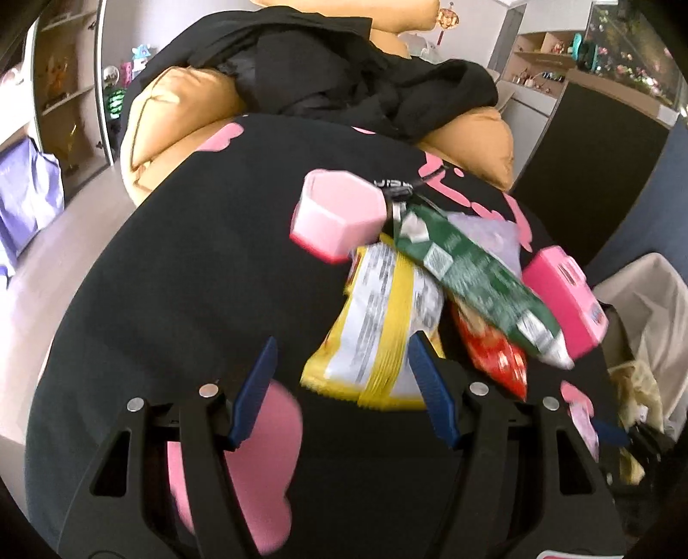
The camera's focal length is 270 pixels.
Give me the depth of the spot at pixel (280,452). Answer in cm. 9.5
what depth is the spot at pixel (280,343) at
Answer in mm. 130
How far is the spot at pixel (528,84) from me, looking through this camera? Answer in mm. 1732
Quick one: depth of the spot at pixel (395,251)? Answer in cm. 16.6
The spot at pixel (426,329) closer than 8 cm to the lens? No
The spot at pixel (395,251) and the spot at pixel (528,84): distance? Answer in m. 3.258
